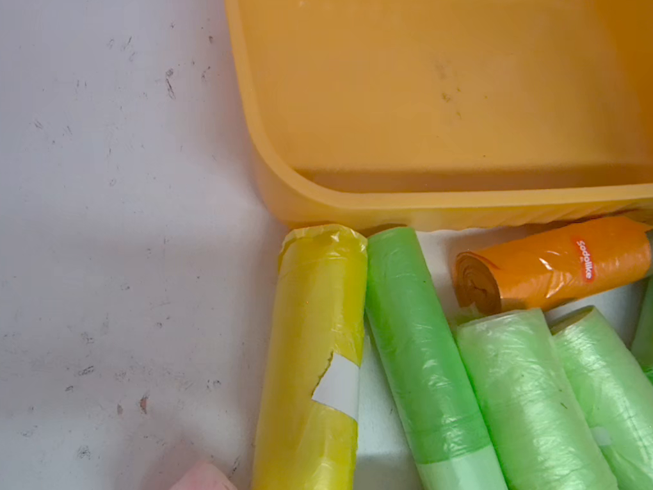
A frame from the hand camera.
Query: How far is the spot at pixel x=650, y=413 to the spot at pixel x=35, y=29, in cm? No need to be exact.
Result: A string stretched from the spot at pixel x=650, y=413 to the spot at pixel x=35, y=29 would measure 43 centimetres.
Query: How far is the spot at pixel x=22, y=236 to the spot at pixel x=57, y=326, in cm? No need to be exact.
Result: A string stretched from the spot at pixel x=22, y=236 to the spot at pixel x=57, y=326 would measure 6 centimetres.
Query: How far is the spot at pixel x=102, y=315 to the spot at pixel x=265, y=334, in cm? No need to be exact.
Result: A string stretched from the spot at pixel x=102, y=315 to the spot at pixel x=265, y=334 would measure 9 centimetres.
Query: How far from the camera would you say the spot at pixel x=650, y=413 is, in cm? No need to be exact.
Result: In camera coordinates, the spot at pixel x=650, y=413 has a depth of 24 centimetres.
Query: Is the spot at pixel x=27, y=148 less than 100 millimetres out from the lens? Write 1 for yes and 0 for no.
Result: 0
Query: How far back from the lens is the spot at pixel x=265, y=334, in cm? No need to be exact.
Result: The range from the camera to the spot at pixel x=265, y=334 is 25 centimetres.
